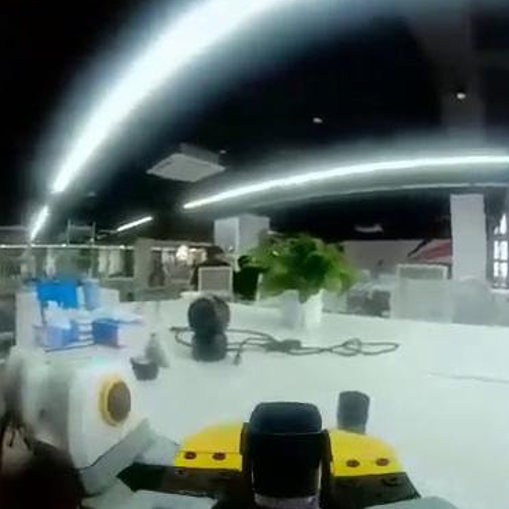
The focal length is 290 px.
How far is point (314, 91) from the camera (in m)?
2.21
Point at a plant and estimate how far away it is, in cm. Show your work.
Pixel: (301, 264)
Edge pixels: (261, 276), (344, 256)
Size in pixels = sqrt((344 - 261)**2 + (276 - 256)**2) = 85 px
True size ~ 27.3 cm
Depth = focal length * true size / size in pixels = 290 * 27.3 / 85 = 93.1 cm
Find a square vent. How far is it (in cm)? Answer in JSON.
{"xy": [189, 165], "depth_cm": 333.2}
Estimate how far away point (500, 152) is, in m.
2.75
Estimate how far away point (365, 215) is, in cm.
477.9
